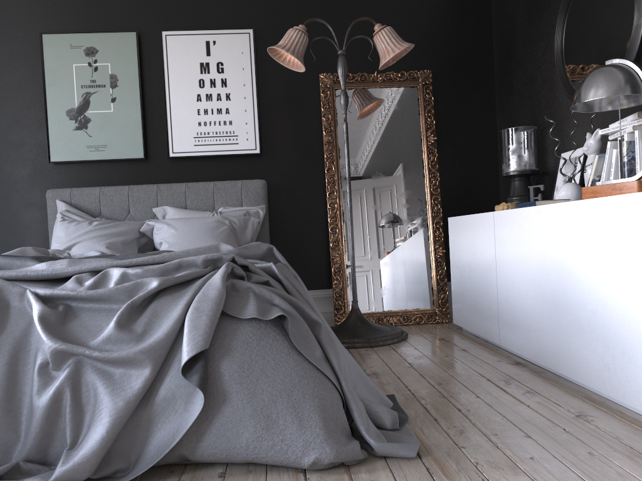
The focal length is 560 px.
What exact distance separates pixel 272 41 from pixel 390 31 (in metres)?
1.16

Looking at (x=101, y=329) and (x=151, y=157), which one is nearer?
(x=101, y=329)

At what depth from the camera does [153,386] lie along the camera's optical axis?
193 cm

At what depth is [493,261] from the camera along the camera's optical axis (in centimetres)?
352

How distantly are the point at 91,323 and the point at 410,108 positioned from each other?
11.7 feet

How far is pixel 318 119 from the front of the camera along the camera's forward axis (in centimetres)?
483

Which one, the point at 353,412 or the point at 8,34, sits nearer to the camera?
the point at 353,412

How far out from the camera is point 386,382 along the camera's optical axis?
2.91 meters

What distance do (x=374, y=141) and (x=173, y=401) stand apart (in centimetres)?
338

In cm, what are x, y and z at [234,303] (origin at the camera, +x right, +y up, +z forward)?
(-33, -20, 213)

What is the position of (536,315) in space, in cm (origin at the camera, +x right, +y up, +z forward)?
(115, -34, 296)

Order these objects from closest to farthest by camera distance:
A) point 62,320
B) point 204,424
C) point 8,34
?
point 204,424 < point 62,320 < point 8,34

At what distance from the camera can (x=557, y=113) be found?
154 inches

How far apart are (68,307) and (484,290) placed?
102 inches

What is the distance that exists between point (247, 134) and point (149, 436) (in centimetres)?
326

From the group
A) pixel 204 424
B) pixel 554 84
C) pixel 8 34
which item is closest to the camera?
pixel 204 424

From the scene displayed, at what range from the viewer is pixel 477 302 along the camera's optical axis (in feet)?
12.6

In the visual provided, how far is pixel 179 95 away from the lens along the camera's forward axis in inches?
184

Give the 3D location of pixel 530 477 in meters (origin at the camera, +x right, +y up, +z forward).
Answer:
(0.65, -0.70, 1.73)

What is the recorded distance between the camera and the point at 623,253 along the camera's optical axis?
2.19 meters

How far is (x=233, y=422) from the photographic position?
6.18 ft

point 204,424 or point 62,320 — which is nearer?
point 204,424

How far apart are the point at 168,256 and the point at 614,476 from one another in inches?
72.4
